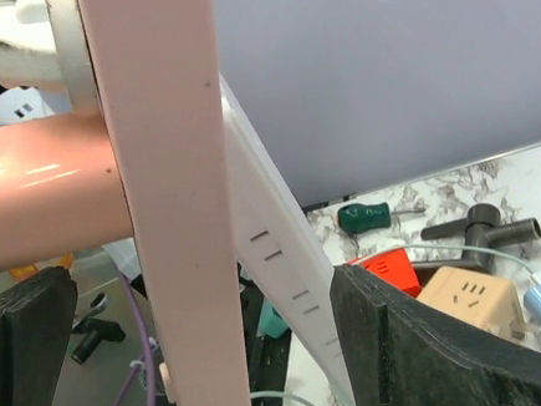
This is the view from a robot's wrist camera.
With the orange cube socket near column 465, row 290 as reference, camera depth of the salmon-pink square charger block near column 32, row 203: closer.
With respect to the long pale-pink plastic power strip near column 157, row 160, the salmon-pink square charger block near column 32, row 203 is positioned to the left in the frame.
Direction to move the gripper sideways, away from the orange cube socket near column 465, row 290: left.
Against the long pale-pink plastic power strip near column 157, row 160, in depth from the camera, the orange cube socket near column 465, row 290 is farther.
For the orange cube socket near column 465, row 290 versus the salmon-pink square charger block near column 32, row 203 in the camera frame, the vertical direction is down.
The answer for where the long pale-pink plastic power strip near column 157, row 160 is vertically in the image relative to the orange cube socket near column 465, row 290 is up.
